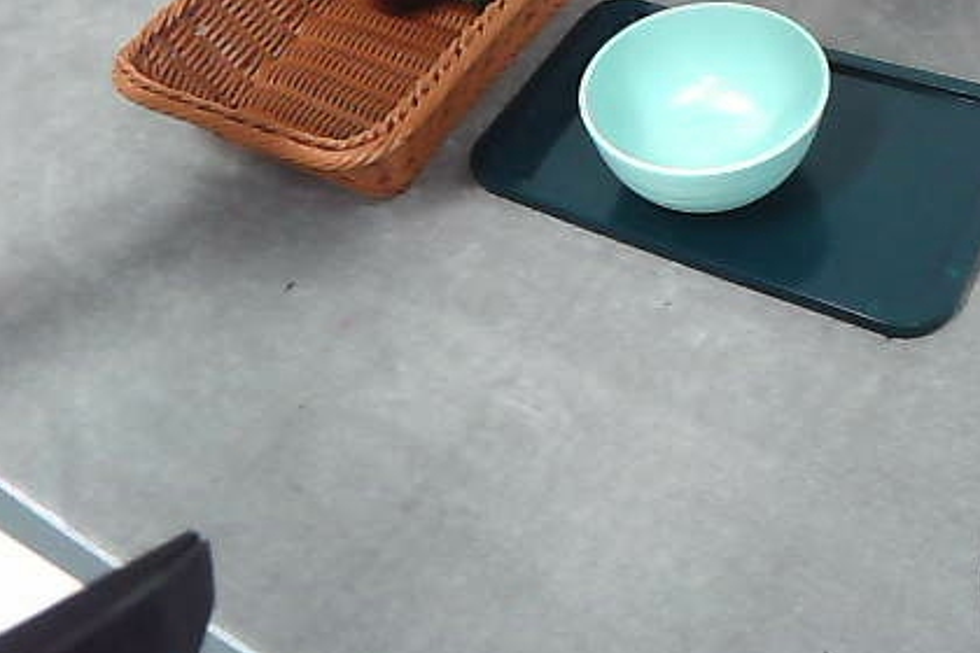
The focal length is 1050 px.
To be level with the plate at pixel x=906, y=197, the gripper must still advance 39.8 centimeters.
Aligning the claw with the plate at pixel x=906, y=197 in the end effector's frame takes 15.2 centimeters to the right and 6.3 centimeters down.
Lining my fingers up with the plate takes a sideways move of 15.2 centimeters to the right.
